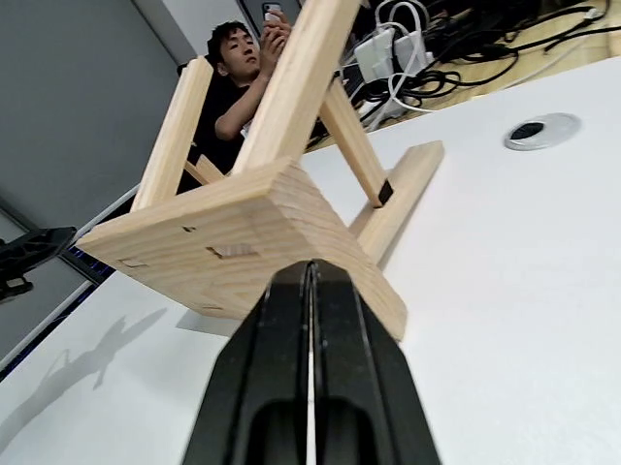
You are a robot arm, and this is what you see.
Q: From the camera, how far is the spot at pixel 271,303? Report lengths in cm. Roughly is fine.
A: 7 centimeters.
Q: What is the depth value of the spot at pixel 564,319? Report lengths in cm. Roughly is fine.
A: 16 centimeters.
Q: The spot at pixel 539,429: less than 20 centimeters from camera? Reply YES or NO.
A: YES.
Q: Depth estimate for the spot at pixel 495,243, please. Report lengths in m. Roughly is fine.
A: 0.21 meters.
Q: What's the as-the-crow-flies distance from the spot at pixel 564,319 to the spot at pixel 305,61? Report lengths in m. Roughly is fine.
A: 0.21 meters.
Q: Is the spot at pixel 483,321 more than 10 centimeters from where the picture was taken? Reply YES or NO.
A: YES.
